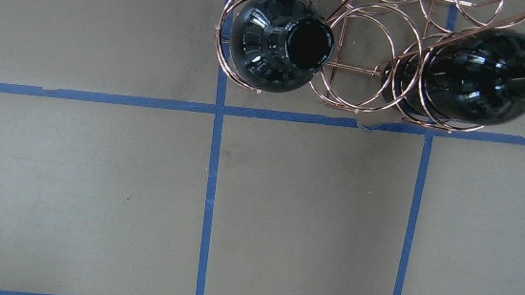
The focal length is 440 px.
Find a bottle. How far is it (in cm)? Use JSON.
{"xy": [282, 41], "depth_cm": 23.3}
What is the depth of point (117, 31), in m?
0.464
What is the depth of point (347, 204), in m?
0.512
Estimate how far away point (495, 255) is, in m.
0.532
